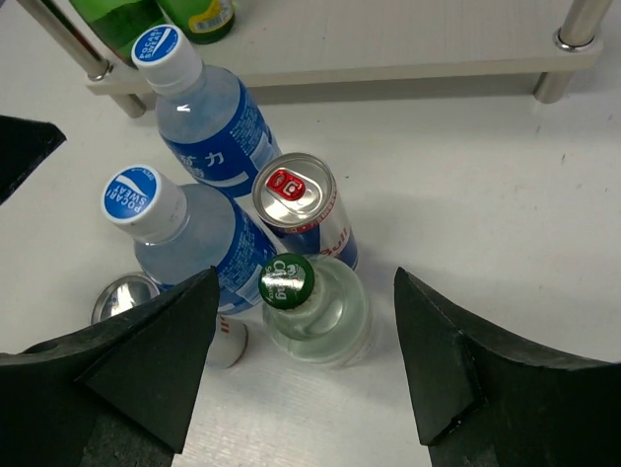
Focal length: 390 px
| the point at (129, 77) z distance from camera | 409 millimetres. |
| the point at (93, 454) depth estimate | 74 millimetres. |
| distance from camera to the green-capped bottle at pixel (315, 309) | 187 millimetres. |
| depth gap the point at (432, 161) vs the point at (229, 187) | 97 millimetres. |
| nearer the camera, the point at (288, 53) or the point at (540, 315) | The point at (540, 315). |
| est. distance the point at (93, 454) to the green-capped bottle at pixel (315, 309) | 122 millimetres. |
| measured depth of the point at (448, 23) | 343 millimetres. |
